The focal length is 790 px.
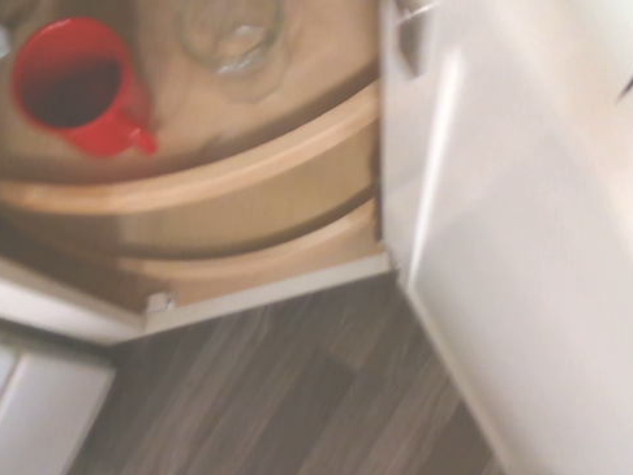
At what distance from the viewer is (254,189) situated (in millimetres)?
945

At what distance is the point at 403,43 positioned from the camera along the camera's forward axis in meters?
0.363

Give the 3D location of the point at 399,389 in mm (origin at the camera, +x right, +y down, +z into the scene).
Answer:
(106, 196, 1017)

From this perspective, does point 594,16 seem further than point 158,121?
No

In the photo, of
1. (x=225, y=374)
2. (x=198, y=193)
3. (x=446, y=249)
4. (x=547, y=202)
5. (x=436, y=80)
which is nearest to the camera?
(x=547, y=202)

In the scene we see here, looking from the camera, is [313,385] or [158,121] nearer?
[158,121]

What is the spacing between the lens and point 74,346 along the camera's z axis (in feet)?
3.144

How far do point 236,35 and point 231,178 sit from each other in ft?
0.417

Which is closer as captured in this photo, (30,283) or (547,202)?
(547,202)

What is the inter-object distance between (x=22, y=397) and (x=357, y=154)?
1.493 feet

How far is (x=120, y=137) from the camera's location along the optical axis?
612mm

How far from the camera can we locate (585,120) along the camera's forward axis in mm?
249

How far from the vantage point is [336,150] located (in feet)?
3.094

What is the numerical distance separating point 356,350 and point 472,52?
2.512 ft

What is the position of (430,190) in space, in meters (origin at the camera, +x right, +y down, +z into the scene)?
(0.072, -0.029, 0.497)

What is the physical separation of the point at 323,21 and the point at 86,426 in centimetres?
58.3

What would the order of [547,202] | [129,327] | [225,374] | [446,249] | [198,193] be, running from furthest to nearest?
[225,374] → [129,327] → [198,193] → [446,249] → [547,202]

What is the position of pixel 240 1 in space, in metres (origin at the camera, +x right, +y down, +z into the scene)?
(-0.060, -0.185, 0.622)

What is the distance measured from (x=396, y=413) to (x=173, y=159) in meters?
0.517

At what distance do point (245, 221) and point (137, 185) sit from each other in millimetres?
333

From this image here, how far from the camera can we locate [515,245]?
37.1 cm

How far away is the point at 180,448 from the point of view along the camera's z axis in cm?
102.9

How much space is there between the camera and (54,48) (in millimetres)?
609
